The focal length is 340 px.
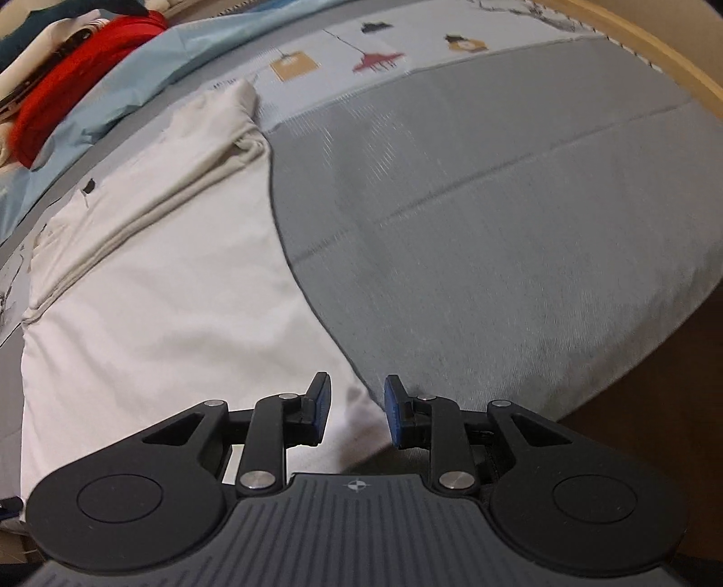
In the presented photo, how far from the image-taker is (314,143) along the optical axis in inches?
12.33

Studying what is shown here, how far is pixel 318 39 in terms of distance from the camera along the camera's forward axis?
0.466 metres

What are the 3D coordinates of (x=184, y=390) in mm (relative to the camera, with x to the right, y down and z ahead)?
(-130, 64, 224)

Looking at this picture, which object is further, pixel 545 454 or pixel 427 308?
pixel 427 308

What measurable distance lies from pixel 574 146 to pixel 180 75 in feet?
2.570

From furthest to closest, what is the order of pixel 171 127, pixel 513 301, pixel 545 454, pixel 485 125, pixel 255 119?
pixel 171 127 > pixel 255 119 > pixel 485 125 > pixel 513 301 > pixel 545 454

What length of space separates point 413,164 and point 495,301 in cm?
14.2

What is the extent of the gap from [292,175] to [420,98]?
0.163 m

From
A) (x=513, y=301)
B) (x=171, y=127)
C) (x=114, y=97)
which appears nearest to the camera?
(x=513, y=301)

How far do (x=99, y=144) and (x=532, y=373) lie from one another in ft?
3.023

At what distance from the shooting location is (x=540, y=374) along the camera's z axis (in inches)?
6.91

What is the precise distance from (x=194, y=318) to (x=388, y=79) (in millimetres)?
342

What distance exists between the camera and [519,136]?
26.0cm

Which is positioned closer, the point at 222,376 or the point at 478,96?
the point at 222,376

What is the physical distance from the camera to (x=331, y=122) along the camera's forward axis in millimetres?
325

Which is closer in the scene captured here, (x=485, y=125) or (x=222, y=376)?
(x=222, y=376)

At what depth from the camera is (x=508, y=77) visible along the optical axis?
1.006ft

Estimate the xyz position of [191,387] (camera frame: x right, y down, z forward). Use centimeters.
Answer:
(-12.3, 6.0, 22.4)

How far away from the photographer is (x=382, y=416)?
0.184 m

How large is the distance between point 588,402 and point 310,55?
22.55 inches

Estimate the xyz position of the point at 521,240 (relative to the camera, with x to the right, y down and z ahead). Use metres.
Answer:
(0.113, -0.045, 0.216)

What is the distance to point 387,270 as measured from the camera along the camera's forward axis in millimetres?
230

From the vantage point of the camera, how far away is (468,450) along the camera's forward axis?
2.67 inches
